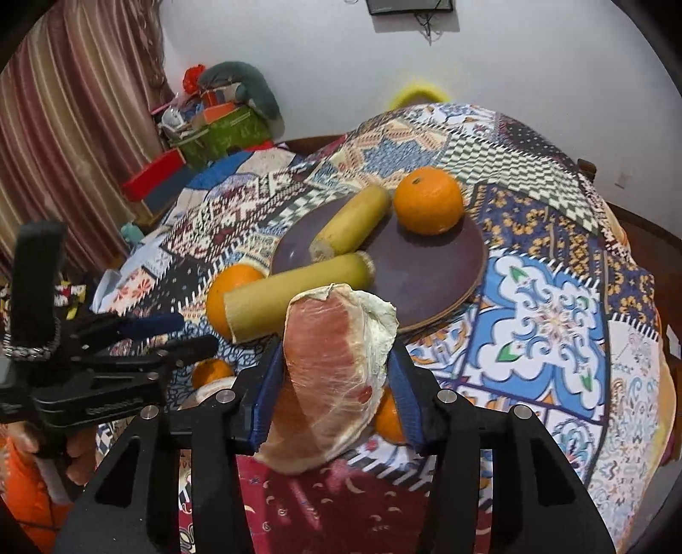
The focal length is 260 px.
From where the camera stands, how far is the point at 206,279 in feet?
0.853

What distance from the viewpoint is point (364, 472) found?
0.402 ft

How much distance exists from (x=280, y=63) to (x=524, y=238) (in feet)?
5.276

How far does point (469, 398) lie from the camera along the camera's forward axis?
0.443ft

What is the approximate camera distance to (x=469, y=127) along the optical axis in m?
0.397

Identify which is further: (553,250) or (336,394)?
(553,250)

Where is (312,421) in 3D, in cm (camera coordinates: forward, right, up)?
(10.8, -1.0, -6.3)

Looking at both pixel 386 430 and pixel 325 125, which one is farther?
pixel 325 125

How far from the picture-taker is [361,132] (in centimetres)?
52.9

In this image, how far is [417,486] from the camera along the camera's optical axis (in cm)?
10.9

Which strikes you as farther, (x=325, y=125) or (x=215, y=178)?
(x=325, y=125)

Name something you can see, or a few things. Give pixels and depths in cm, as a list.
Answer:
- dark round plate (426, 273): 20.7 cm

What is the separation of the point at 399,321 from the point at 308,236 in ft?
0.450

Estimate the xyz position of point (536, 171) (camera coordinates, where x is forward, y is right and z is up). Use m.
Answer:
(0.299, 0.323, 0.177)

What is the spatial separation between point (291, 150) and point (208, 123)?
683mm

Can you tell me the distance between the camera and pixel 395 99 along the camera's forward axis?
110.6 cm

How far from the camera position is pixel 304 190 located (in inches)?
14.18

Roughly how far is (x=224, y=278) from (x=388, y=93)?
1378 mm
